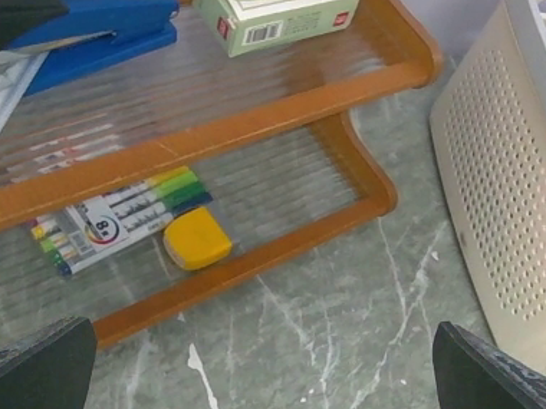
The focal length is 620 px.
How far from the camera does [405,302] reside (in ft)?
1.84

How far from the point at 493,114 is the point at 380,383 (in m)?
0.26

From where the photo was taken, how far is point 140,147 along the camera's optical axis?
375 millimetres

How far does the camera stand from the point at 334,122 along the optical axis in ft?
2.00

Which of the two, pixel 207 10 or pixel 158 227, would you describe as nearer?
pixel 207 10

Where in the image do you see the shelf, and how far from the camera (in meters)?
(255,111), 0.419 meters

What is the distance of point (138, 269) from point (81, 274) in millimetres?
45

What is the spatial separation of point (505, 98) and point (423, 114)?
0.16 meters

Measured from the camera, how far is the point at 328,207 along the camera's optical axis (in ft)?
1.95

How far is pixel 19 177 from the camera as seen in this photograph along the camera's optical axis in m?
0.35

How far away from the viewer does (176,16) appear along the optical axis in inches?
17.53

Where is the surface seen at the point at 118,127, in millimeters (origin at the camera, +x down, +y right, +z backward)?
(-46, -93, -380)

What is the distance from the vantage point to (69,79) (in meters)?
0.39

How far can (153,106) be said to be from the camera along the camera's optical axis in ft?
1.30

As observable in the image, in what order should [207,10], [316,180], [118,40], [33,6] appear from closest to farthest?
[33,6]
[118,40]
[207,10]
[316,180]

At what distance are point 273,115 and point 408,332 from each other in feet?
0.80

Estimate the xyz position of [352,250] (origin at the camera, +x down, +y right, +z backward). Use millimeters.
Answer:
(43, 74, -576)

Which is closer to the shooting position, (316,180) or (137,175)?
(137,175)
